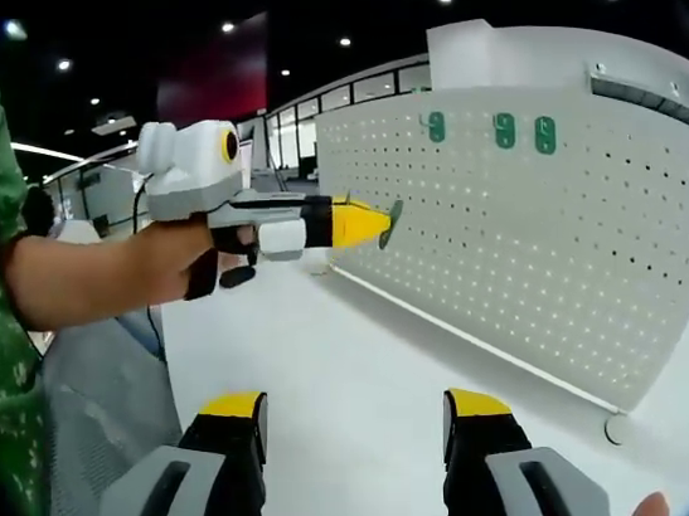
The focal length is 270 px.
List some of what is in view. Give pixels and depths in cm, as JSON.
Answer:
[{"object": "hook", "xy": [396, 212], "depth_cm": 20.1}, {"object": "white table", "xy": [363, 399], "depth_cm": 30.2}, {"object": "white pegboard", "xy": [539, 248], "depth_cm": 25.6}]

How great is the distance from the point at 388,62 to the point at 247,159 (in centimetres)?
365.4

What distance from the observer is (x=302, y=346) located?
0.405 metres

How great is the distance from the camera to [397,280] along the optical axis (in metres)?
0.486

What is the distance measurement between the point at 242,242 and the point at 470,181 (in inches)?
11.26

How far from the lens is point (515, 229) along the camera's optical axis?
0.913 feet

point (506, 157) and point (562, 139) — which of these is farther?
point (506, 157)

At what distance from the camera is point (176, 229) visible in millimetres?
162

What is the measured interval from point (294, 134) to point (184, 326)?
5536mm

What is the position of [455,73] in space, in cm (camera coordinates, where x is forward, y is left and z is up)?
(206.7, -110.2, 191.0)

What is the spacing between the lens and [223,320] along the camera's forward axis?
1.576ft

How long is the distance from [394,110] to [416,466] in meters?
0.478

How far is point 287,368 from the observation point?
360mm

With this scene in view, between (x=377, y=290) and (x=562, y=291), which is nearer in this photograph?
(x=562, y=291)

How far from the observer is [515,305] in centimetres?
30.1

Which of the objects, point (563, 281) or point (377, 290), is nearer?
point (563, 281)

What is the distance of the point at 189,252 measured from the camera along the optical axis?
16.6 centimetres

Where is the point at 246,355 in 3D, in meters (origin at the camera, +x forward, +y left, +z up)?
(0.387, 0.159, -0.155)
